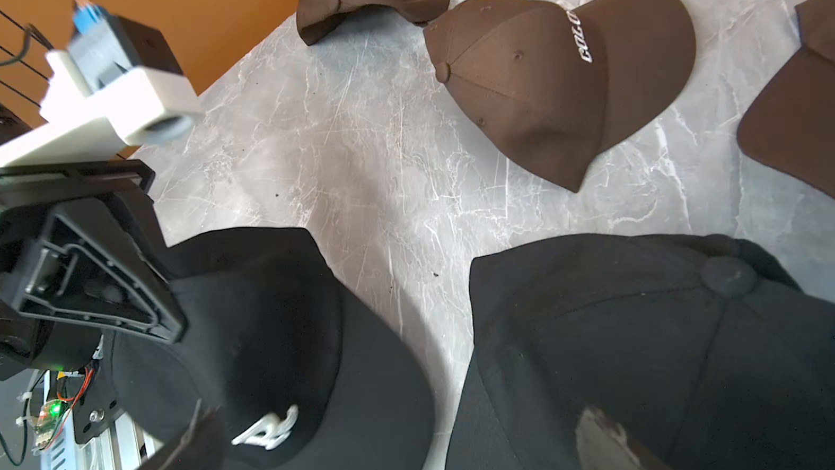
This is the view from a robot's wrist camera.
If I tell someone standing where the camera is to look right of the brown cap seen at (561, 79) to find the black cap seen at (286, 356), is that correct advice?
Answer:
No.
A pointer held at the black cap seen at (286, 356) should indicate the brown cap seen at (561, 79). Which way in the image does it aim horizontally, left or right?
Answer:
Right.
